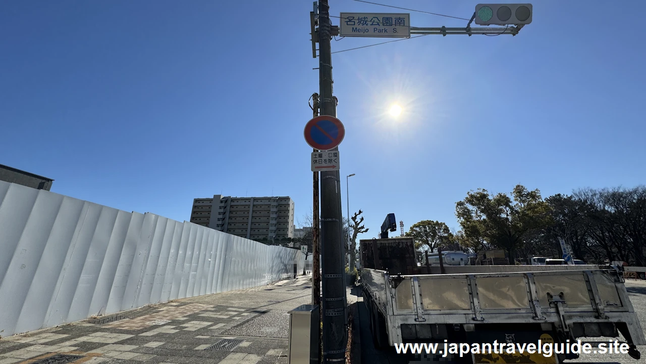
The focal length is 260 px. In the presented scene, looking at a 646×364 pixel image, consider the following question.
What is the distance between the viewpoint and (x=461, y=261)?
29.0 metres

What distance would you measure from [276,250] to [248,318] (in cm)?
1612

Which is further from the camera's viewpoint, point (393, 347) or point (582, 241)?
point (582, 241)

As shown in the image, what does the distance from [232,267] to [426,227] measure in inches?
1827

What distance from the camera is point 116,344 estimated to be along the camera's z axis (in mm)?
4988

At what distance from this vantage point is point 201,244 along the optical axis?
11.7m

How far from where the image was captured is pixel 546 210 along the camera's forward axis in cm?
2511

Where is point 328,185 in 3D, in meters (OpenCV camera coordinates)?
(0.07, 0.04, 3.03)

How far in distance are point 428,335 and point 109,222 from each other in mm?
8169

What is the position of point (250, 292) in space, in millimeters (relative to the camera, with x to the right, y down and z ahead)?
(-4162, 6293, 14922)

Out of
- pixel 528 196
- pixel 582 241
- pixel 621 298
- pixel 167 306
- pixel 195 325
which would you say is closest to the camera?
pixel 621 298

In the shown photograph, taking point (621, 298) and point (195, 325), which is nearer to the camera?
point (621, 298)

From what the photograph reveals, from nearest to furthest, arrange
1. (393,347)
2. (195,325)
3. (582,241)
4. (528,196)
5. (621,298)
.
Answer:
(621,298), (393,347), (195,325), (528,196), (582,241)

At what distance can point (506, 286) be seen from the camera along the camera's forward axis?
339 centimetres

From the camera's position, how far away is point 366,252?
11453 mm

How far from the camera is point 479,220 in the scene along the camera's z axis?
29.5 metres

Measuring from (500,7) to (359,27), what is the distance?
2117mm

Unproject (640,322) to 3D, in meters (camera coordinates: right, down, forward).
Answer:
(8.54, 3.76, 7.03)

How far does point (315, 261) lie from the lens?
414 centimetres

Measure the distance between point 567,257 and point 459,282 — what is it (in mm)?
16742

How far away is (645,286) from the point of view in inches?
633

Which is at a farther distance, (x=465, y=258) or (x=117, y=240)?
(x=465, y=258)

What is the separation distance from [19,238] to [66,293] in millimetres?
1677
